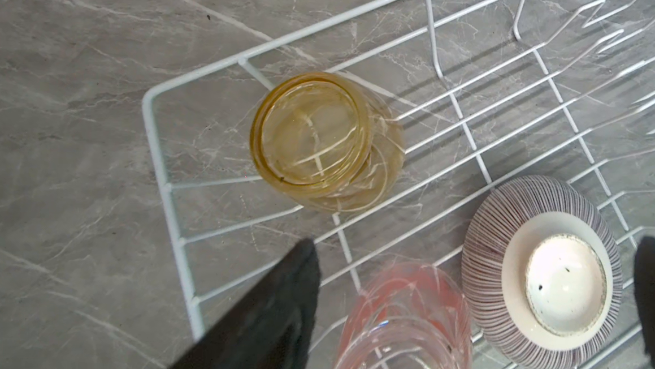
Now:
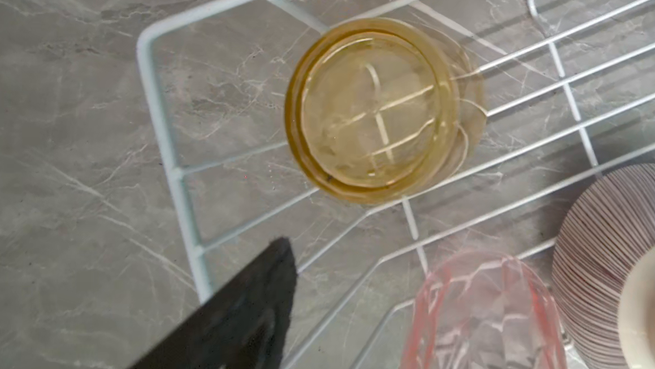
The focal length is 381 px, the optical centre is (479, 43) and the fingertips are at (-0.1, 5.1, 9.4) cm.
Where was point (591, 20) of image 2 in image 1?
[480, 75]
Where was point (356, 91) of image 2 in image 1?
[300, 140]
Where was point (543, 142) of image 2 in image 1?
[449, 168]
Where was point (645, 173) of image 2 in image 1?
[523, 181]
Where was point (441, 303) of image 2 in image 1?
[372, 310]
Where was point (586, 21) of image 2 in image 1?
[476, 76]
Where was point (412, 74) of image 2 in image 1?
[343, 118]
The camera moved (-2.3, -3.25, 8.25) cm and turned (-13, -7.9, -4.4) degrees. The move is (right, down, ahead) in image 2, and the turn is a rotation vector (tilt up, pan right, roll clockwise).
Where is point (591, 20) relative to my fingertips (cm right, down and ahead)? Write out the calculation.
Match in image 1: (480, 75)
Lens distortion: small
Corrected for the turn = (480, 75) rotated by (13, 7.9, 4.4) degrees = (534, -10)
Parallax in x = 534 - 591 = -57 px
Pixels from centre = 534 - 479 = 55 px
Depth = (focal length * move right - pixels from centre * move ahead) / parallax = (381 * (-2.3) - 55 * 8.25) / (-57) = (-876.3 - 453.75) / (-57) = -1330.05 / (-57) = 23.3 cm
Right of the camera = (x - centre x) * depth / focal length = (591 - 479) * 23.3 / 381 = 6.8 cm
Down from the camera = (y - centre y) * depth / focal length = (20 - 43) * 23.3 / 381 = -1.4 cm
Offset = (right, down, depth) - fingertips = (6.8, -1.4, 23.3) - (-0.1, 5.1, 9.4) = (6.9, -6.5, 13.9) cm
Between the fingers? no
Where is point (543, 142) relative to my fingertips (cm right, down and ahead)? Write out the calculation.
Match in image 1: (449, 168)
Lens distortion: small
Corrected for the turn = (449, 168) rotated by (13, 7.9, 4.4) degrees = (496, 77)
Parallax in y = 77 - 142 = -65 px
Pixels from centre = 77 - 43 = 34 px
Depth = (focal length * move down - pixels from centre * move ahead) / parallax = (381 * (-3.25) - 34 * 8.25) / (-65) = (-1238.25 - 280.5) / (-65) = -1518.75 / (-65) = 23.4 cm
Right of the camera ~ 4.0 cm
Down from the camera ~ 5.7 cm
Offset = (right, down, depth) - fingertips = (4.0, 5.7, 23.4) - (-0.1, 5.1, 9.4) = (4.1, 0.6, 14.0) cm
Between the fingers? no
